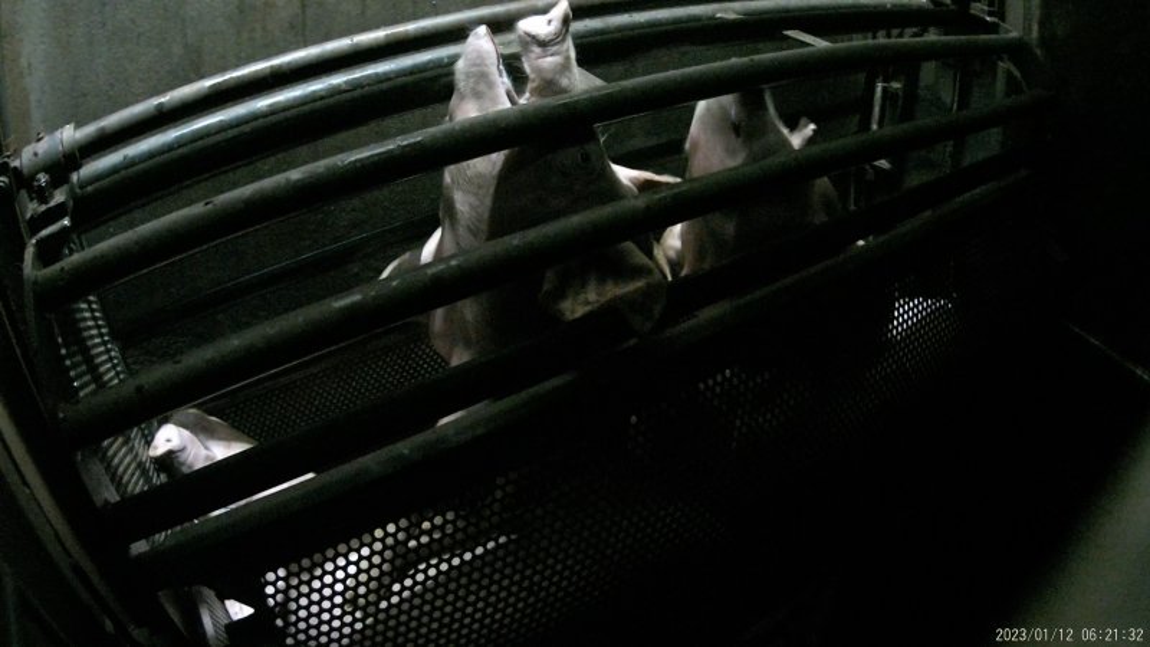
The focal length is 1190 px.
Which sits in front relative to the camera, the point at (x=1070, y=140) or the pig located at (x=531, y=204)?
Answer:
pig located at (x=531, y=204)
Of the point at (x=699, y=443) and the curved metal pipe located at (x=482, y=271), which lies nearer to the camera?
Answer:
curved metal pipe located at (x=482, y=271)
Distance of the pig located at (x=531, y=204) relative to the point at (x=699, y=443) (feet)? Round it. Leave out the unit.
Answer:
2
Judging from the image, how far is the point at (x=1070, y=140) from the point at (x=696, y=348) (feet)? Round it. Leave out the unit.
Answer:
5
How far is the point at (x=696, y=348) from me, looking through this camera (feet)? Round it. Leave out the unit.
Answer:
8
